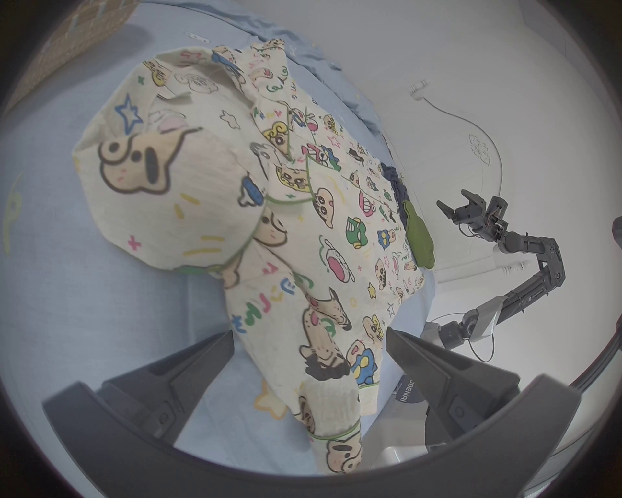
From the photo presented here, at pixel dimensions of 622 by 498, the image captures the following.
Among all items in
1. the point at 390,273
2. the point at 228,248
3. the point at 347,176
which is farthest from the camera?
the point at 390,273

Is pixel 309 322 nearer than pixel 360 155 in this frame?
Yes

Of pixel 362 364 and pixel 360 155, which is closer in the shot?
pixel 362 364

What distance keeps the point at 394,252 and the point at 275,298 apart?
0.326 metres

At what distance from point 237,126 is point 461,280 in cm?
113.9

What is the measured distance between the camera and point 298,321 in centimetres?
9.7

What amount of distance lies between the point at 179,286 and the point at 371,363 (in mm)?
193

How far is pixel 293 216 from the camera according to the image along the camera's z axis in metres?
0.155

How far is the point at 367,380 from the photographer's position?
0.481 ft

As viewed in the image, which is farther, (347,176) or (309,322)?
(347,176)

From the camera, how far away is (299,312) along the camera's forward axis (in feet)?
0.323

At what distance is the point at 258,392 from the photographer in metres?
0.087

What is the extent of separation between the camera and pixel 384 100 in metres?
1.044

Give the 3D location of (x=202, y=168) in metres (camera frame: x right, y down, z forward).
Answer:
(-0.048, -0.036, 0.063)

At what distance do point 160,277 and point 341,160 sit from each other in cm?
29.5

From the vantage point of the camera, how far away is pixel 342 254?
0.202 m

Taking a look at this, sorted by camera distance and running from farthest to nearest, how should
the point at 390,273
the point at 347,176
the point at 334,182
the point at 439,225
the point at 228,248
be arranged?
the point at 439,225 > the point at 390,273 > the point at 347,176 > the point at 334,182 > the point at 228,248

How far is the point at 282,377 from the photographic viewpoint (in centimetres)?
8.9

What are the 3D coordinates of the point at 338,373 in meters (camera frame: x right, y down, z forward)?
(0.020, 0.090, 0.103)

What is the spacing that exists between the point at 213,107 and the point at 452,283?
1.161m

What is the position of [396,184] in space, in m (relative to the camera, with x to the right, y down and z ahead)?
(0.300, -0.222, 0.525)

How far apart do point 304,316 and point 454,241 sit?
42.01 inches

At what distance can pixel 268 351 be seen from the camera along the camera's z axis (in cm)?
8.7
